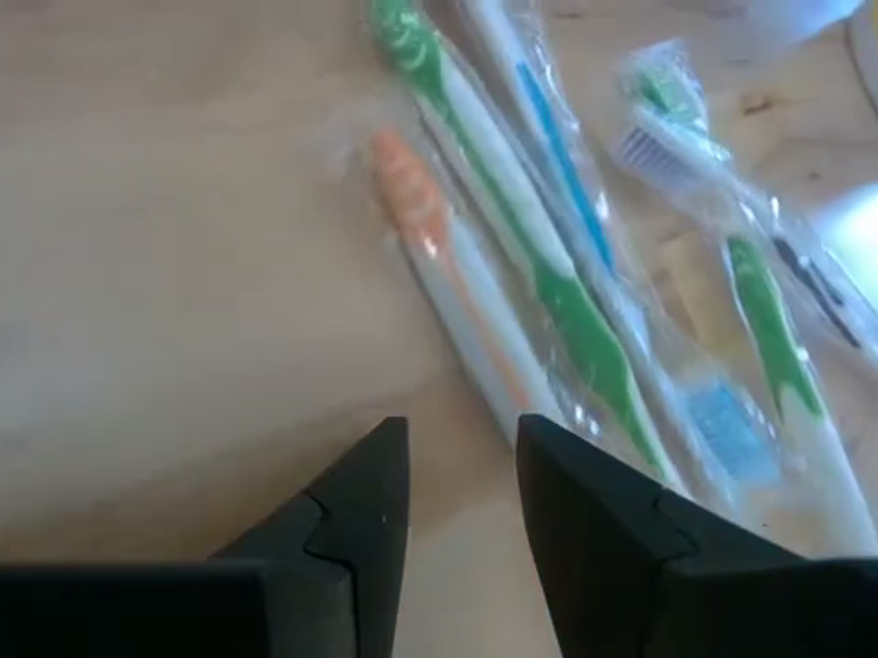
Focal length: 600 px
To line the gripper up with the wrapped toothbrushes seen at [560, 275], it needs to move 1.0 in to the right.
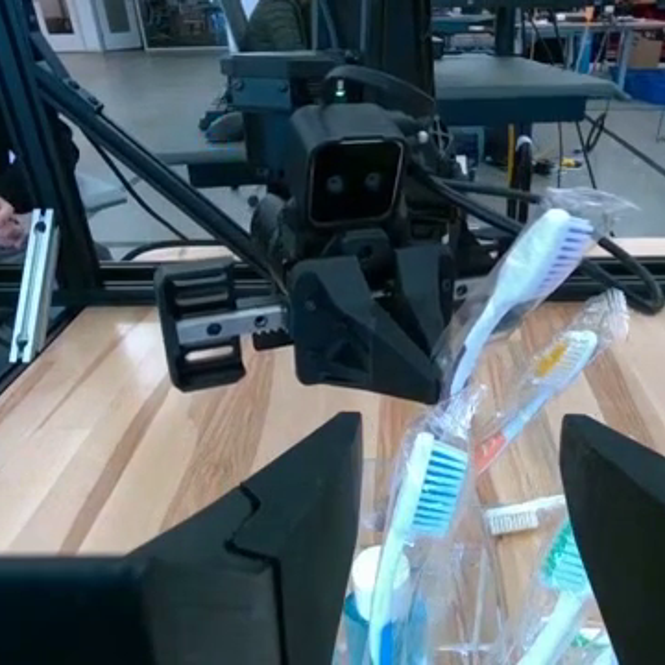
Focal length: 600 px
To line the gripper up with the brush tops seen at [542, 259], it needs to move 1.1 in to the right.
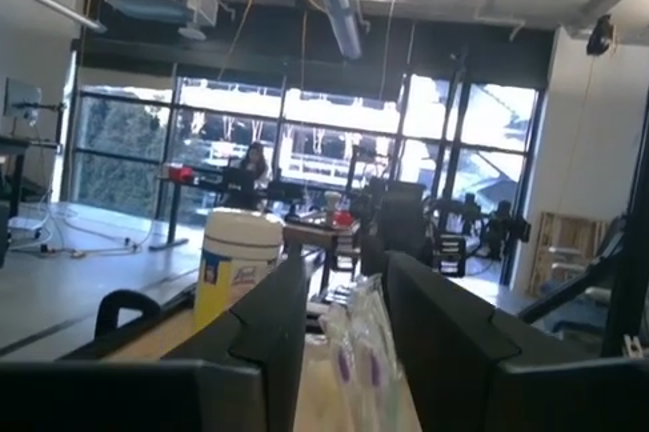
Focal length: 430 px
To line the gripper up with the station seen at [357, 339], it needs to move 0.8 in to the right.
